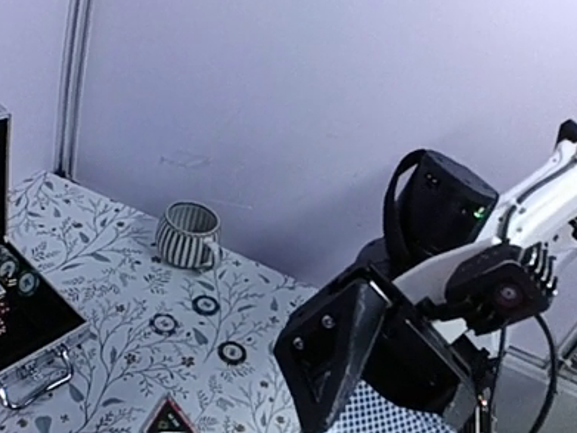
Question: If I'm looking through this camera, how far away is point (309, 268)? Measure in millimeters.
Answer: 910 millimeters

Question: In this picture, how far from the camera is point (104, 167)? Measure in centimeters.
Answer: 93.7 centimeters

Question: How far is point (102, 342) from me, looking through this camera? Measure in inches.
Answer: 23.8 inches

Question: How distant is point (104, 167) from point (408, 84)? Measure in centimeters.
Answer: 58.7 centimeters

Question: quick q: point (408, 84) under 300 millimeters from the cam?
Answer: no

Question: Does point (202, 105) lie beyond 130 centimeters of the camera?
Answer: no

